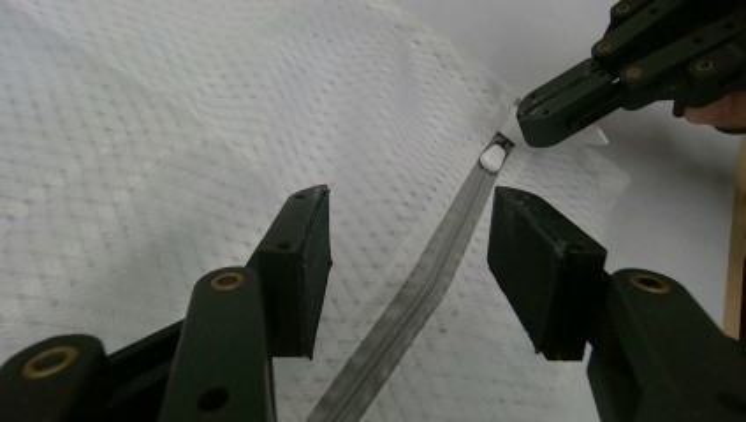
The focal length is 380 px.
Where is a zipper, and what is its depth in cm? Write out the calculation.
Pixel: (423, 299)
Edges: (397, 294), (429, 315)
Apparent span = sqrt((429 - 397)**2 + (315 - 294)**2) = 38 px
Real span ~ 1.6 cm
Distance from the camera = focal length * real span / apparent span = 380 * 1.6 / 38 = 16.0 cm
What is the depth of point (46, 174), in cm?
13.2
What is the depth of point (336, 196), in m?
0.165
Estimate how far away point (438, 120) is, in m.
0.202
